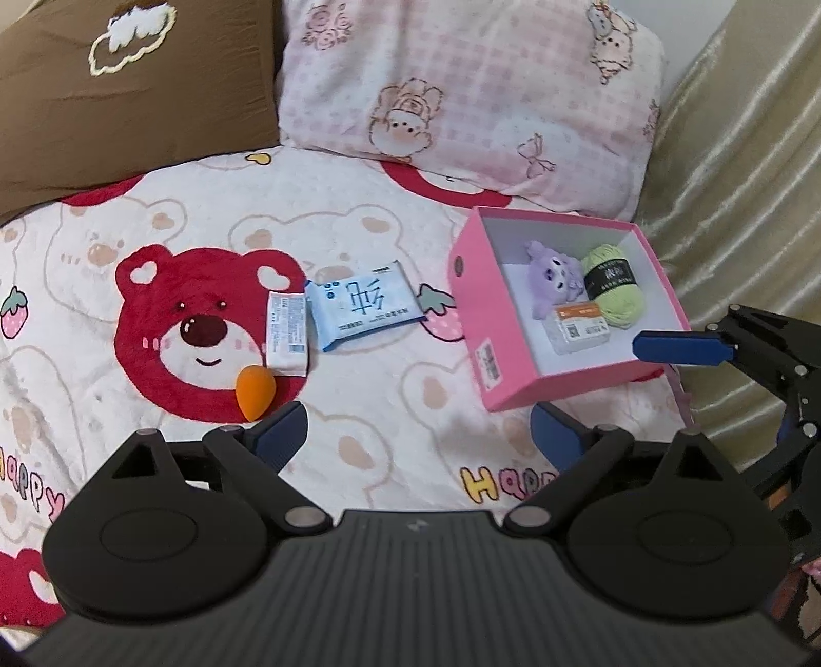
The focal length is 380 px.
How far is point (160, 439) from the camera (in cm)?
8.0
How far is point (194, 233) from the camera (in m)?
0.412
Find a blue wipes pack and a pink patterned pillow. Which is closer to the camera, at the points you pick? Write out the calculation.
Blue wipes pack: pixel (354, 307), depth ≈ 41.3 cm
Pink patterned pillow: pixel (526, 98), depth ≈ 49.1 cm
Compare the depths: 41.3 < 49.1
Closer: blue wipes pack
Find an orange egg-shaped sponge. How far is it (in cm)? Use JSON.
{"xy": [255, 380], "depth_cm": 33.3}
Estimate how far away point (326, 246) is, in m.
0.461
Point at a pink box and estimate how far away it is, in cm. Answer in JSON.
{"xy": [517, 369], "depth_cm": 34.2}
